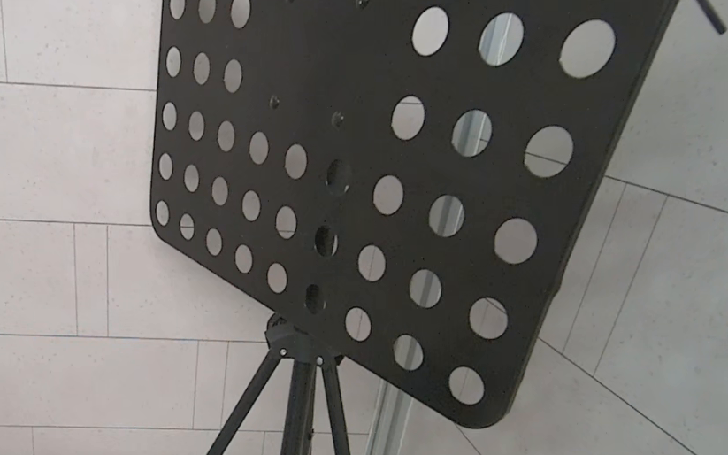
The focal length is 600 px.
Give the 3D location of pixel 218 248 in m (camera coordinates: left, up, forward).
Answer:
(0.133, -0.016, 0.538)

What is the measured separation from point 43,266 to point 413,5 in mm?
454

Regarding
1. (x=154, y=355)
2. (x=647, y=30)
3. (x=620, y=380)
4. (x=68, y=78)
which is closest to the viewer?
(x=647, y=30)

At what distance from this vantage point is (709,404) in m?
0.440

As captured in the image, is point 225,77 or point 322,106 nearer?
point 322,106

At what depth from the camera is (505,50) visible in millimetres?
384

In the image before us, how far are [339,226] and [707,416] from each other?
0.255m

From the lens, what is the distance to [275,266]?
0.493 m

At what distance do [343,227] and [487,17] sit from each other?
5.67 inches

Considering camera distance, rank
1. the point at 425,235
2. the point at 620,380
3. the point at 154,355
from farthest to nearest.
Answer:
the point at 154,355, the point at 620,380, the point at 425,235

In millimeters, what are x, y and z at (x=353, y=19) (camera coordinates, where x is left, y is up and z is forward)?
(14, 121, 431)

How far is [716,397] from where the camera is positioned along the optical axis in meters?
0.438

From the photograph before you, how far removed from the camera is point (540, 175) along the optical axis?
0.362 metres

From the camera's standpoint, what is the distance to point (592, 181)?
0.339 metres

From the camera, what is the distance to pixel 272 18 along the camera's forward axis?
1.563ft

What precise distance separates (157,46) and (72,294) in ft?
0.869

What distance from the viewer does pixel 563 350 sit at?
1.828 ft

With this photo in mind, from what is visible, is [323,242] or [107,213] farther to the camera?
[107,213]

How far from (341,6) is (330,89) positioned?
47 mm

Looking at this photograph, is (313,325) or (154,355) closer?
(313,325)

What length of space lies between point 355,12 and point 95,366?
47.0cm

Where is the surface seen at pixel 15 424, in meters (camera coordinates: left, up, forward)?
(0.430, -0.221, 0.636)

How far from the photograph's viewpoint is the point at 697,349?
0.454 m
